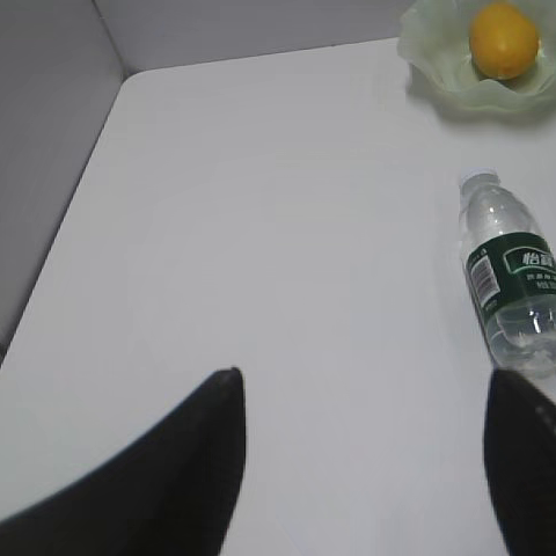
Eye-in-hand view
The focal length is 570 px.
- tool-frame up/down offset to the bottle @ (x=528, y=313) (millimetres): down 83
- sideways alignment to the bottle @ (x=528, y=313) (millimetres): right 106
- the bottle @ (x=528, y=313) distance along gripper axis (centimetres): 22
